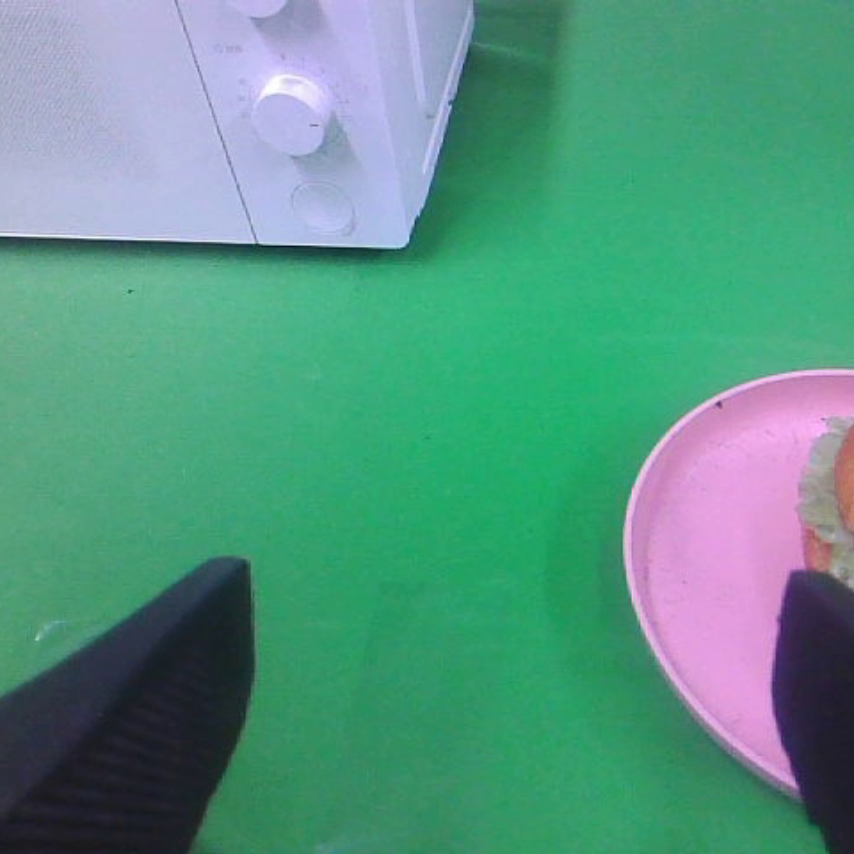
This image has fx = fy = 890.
The width of the round button at (326, 209) is 3.3 cm.
